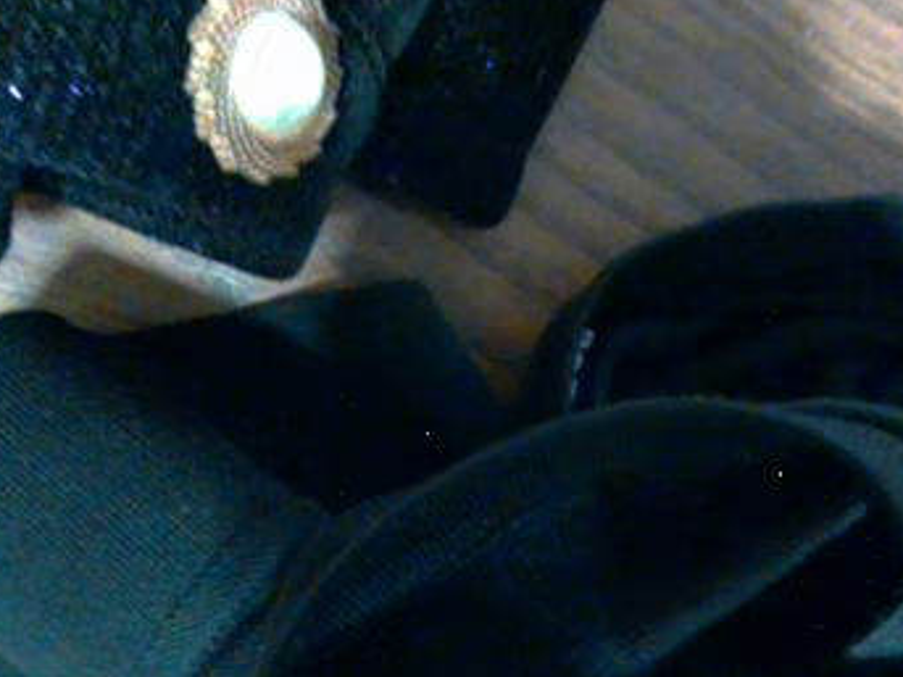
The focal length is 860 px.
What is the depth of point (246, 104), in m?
0.097
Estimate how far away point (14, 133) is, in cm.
9.2
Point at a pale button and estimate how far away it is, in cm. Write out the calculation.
Location: (277, 69)
Opposite edges: (230, 76), (325, 76)
Apparent size = 325 - 230 = 95 px
Real size ~ 1.1 cm
Depth = focal length * real size / apparent size = 860 * 1.1 / 95 = 10.0 cm
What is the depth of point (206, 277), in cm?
16.6
